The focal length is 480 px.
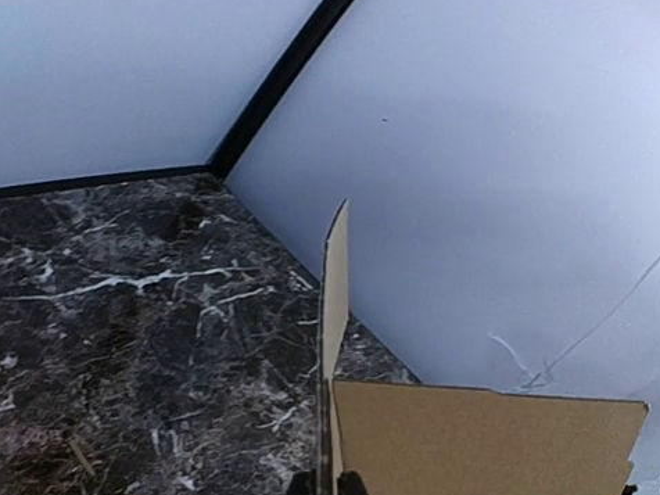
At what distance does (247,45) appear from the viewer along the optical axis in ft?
2.002

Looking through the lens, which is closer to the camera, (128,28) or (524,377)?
(128,28)

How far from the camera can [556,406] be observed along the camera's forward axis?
0.514ft

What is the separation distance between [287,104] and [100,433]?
578 mm

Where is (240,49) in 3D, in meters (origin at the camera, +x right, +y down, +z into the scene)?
(-0.122, -0.272, 0.607)

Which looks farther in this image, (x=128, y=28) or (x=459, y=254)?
(x=459, y=254)

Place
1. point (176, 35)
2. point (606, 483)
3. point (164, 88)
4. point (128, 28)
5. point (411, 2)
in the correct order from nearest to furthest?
point (606, 483), point (128, 28), point (176, 35), point (164, 88), point (411, 2)

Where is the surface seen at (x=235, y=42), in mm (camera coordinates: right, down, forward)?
(-125, -272, 583)

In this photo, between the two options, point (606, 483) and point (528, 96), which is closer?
point (606, 483)

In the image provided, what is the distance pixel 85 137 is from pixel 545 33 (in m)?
0.610

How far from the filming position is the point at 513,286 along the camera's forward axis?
0.651 meters

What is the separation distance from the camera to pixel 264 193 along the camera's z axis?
784mm

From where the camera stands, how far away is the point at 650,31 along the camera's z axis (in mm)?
504

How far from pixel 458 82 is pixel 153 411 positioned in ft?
1.850

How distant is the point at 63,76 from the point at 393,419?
43.3 centimetres

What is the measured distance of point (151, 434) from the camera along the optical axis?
33.6cm

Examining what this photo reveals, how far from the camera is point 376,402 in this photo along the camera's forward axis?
0.169 m

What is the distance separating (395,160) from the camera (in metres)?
0.688

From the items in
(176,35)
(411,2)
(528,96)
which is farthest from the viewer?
(411,2)

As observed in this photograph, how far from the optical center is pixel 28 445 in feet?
0.851

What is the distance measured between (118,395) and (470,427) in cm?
28.9

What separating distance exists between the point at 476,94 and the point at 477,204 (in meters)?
0.155

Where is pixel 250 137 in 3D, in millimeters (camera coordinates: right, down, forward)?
(-131, -179, 760)
